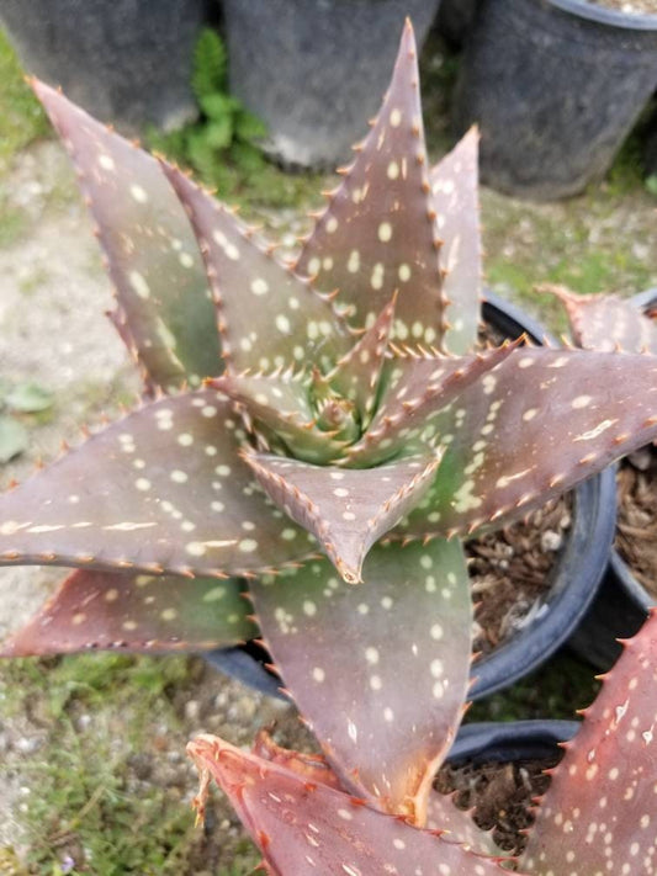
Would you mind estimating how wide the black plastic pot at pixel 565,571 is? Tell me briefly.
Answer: Around 17.4cm, I'd say.
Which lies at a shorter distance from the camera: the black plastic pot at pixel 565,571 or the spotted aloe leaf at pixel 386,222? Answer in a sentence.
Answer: That would be the spotted aloe leaf.
